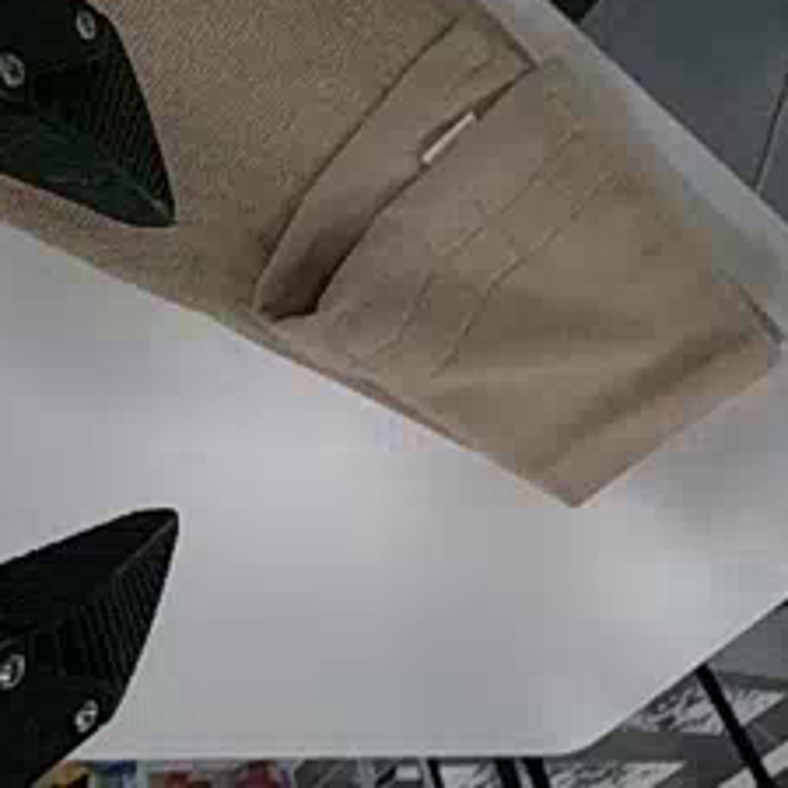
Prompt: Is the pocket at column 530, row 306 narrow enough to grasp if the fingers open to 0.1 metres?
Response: no

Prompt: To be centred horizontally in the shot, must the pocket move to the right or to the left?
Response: left

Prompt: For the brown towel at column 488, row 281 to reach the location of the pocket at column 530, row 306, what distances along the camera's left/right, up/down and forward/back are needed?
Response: 0.023 metres right, 0.011 metres down, 0.021 metres forward

